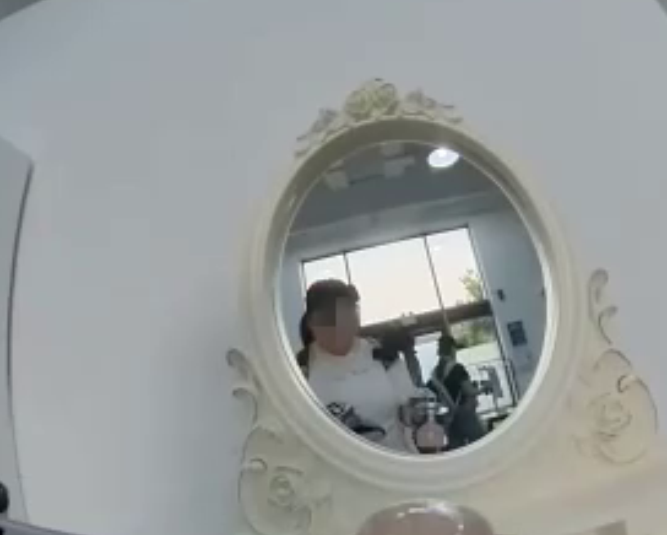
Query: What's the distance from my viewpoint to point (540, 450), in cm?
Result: 42.7 centimeters
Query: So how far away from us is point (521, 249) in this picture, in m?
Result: 0.575 meters
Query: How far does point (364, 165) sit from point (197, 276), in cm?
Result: 35.5 centimeters
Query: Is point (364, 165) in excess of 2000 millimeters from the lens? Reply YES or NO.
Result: NO
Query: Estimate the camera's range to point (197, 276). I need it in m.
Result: 0.658 meters
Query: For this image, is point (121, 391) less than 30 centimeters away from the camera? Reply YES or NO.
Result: NO
